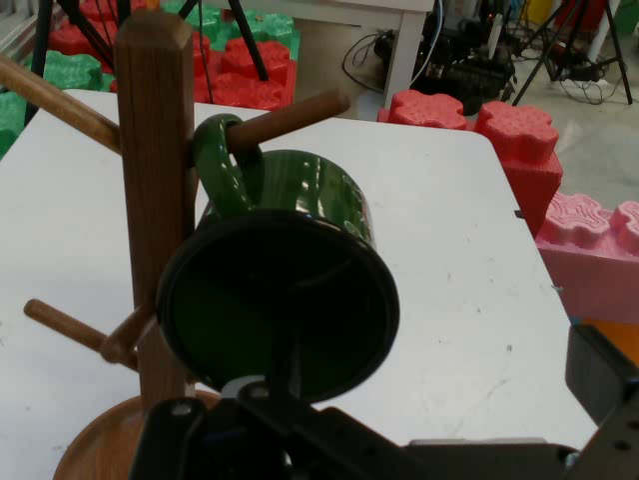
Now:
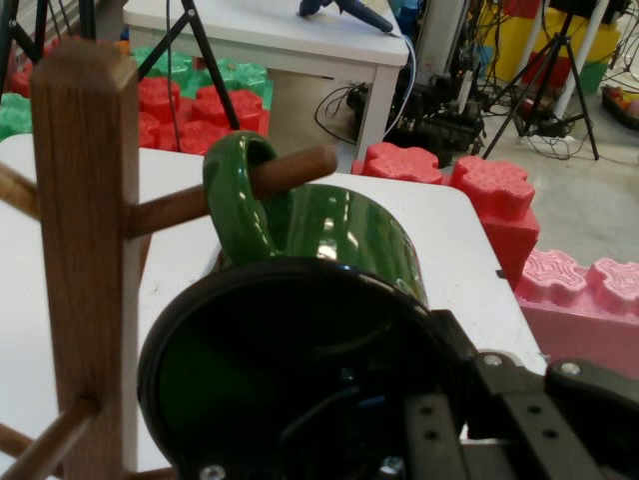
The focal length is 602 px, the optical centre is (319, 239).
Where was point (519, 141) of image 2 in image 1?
[551, 86]
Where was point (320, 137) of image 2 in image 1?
[348, 87]
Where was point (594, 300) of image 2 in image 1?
[617, 242]
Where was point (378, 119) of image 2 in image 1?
[405, 66]
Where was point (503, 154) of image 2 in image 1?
[534, 99]
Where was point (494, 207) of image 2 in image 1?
[518, 151]
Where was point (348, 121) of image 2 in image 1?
[376, 69]
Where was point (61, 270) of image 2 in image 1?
[137, 193]
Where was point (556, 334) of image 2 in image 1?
[578, 275]
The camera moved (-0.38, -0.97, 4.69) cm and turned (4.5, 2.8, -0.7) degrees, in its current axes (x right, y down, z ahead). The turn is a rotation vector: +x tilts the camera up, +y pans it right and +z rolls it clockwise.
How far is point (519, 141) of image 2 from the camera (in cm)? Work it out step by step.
Match in image 1: (551, 86)
Lens distortion: small
Corrected for the turn = (551, 86) rotated by (-4.5, -2.8, 0.7) degrees = (516, 140)
Parallax in x = 516 - 519 = -3 px, too small to triangulate
Estimated depth: about 257.6 cm
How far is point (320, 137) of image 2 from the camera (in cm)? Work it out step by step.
Match in image 1: (348, 87)
Lens distortion: small
Corrected for the turn = (348, 87) rotated by (-4.5, -2.8, 0.7) degrees = (320, 137)
Parallax in x = 320 - 320 = 0 px, too small to triangulate
Estimated depth: about 226.3 cm
